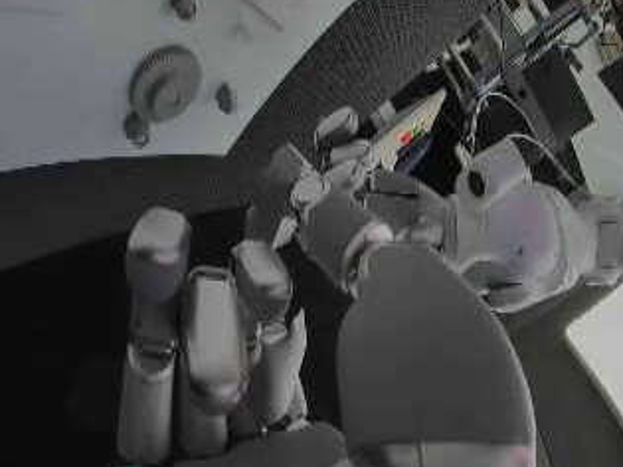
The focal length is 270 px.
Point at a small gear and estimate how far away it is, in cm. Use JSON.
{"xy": [167, 80], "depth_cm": 16.4}
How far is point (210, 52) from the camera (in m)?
0.188
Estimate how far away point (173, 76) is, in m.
0.166
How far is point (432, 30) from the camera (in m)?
0.373
